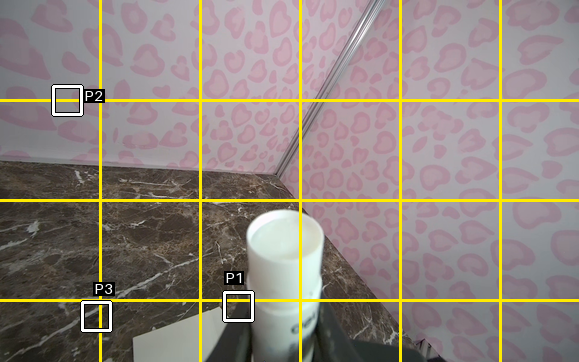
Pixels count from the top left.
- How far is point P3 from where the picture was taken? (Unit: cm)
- Depth: 27.2 centimetres.
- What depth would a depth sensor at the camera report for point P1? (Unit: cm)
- The camera is 7.8 centimetres from point P1.
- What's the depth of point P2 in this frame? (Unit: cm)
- Close to 39.2 centimetres.
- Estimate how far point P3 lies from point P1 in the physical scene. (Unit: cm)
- roughly 32.8 centimetres
